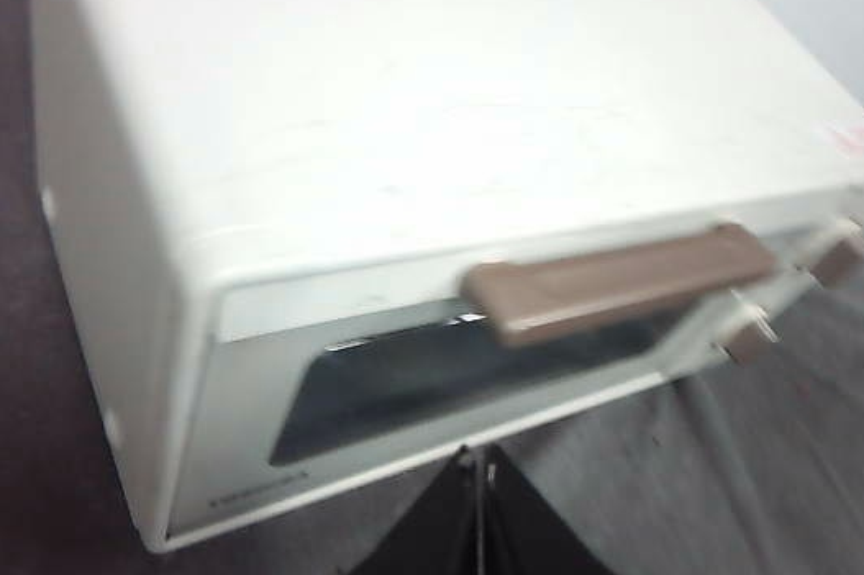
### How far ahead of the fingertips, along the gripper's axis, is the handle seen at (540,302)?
About 0.096 metres along the axis.

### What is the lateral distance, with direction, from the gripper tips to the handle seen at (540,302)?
About 0.018 metres to the right, I think.

